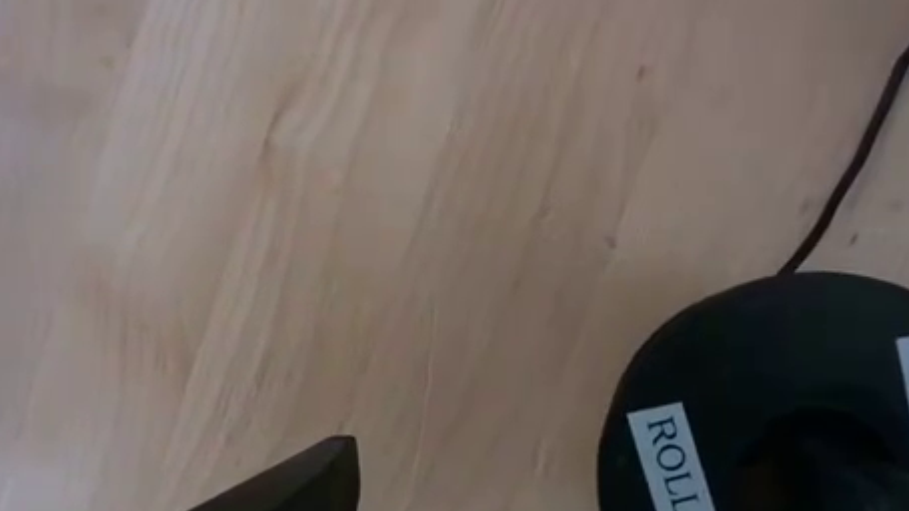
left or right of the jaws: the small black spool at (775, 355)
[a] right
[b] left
a
